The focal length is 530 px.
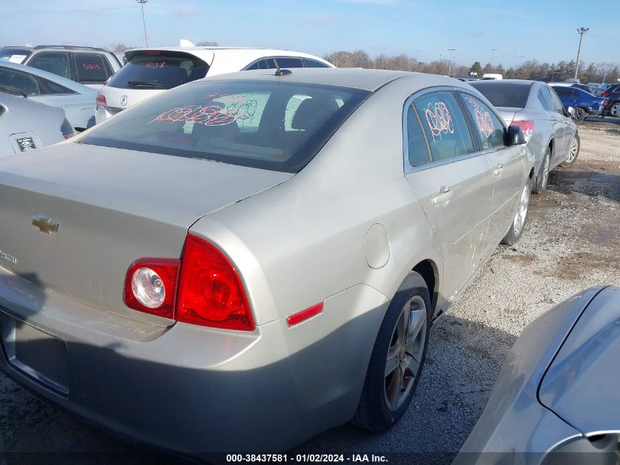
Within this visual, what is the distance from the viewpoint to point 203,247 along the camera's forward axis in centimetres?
165

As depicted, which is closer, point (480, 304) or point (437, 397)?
point (437, 397)

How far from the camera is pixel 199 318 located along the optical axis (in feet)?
5.60

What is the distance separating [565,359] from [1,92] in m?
4.45

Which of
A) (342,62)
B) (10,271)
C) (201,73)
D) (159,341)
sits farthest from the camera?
(342,62)

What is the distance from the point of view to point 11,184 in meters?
2.07

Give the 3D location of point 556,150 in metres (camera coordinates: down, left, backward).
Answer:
(-1.20, -3.61, -7.80)

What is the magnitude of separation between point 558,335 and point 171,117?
6.71ft

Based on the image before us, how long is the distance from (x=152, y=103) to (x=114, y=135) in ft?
1.53

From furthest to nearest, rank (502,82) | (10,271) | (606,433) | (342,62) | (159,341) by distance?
(342,62) → (502,82) → (10,271) → (159,341) → (606,433)

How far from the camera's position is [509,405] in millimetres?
1549

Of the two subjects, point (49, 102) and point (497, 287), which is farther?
point (49, 102)

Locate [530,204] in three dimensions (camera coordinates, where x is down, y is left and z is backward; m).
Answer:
(-0.37, -2.95, -7.12)

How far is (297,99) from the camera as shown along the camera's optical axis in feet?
8.89

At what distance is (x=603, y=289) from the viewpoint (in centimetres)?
214

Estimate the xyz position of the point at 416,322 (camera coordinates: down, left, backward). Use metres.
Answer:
(0.45, -0.54, -2.67)

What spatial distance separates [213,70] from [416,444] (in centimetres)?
482

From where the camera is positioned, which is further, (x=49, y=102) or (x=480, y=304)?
(x=49, y=102)

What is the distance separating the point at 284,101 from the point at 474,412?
1.87 meters

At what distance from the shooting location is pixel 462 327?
366cm

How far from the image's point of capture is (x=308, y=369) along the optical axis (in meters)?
1.86

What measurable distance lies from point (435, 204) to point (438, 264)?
1.07 feet

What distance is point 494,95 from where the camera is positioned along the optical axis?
293 inches
